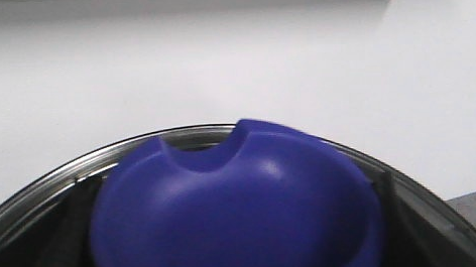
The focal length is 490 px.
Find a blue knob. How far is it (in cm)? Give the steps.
Position in the image: (250, 234)
Edge pixels: (91, 227), (382, 227)
Size in the image = 382 - 91 = 291 px
Actual size ~ 5.1 cm
Depth = focal length * actual size / size in the image = 490 * 5.1 / 291 = 8.6 cm
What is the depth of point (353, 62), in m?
0.492
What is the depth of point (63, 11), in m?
0.355
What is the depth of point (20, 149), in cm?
37.3
